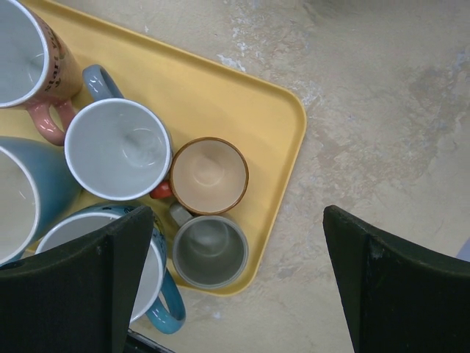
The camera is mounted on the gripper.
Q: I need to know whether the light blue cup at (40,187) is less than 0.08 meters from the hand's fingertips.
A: no
